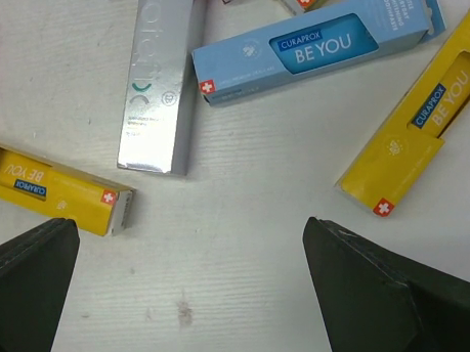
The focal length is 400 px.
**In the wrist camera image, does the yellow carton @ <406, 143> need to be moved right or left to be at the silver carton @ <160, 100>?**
left

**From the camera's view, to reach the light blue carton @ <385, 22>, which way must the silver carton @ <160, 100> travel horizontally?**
right

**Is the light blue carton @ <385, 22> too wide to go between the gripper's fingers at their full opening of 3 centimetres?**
yes

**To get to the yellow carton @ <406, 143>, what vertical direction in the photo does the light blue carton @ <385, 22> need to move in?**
down

